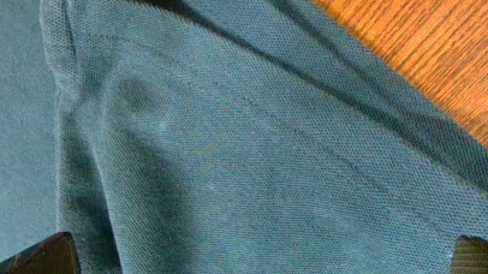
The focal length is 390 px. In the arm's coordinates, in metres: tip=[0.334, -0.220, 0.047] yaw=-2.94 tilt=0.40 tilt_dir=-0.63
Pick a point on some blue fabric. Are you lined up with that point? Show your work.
Blue fabric: at (271, 188)
Going straight down, the gripper lands at: (314, 183)
Offset right in the picture ≈ -0.017 m
Offset up in the picture ≈ -0.005 m
Picture right, in the arm's axes = (cos(yaw), sin(yaw)) = (cos(-2.94), sin(-2.94)) = (-0.980, -0.200)
Picture up, in the arm's axes = (-sin(yaw), cos(yaw)) = (0.200, -0.980)
Move = offset right × picture right + offset up × picture up = -0.017 × (-0.980, -0.200) + (-0.005) × (0.200, -0.980) = (0.016, 0.008) m
Target = tip + move = (0.334, -0.220) + (0.016, 0.008) = (0.350, -0.212) m
Distance to move = √(0.016² + 0.008²) = 0.018 m
Lined up (within 0.02 m)? 0.018 < 0.02, so yes
